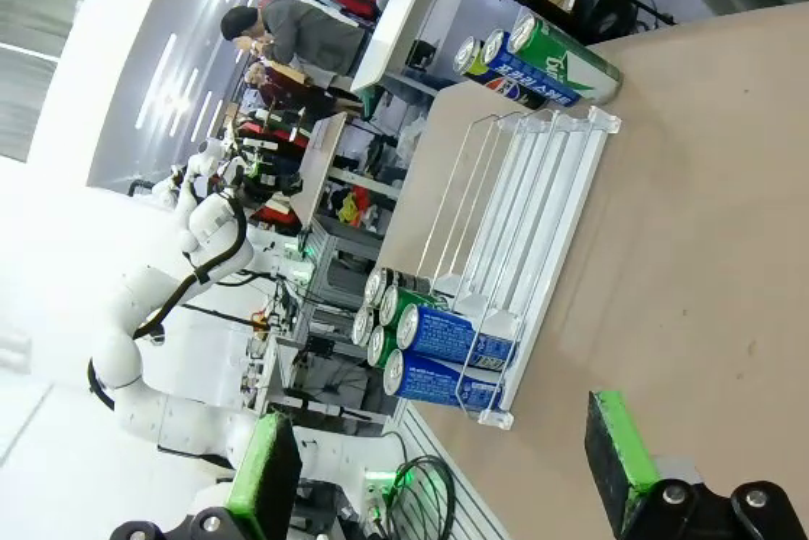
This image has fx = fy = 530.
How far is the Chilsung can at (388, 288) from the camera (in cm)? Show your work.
Physical span ≈ 8.8 cm
Edges: (365, 288), (430, 288)
Apparent span = 430 - 365 = 65 px
Depth = focal length * physical span / apparent span = 530 * 8.8 / 65 = 71.8 cm
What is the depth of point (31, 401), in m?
2.979
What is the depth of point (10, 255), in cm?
307.2
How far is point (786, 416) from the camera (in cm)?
30.9
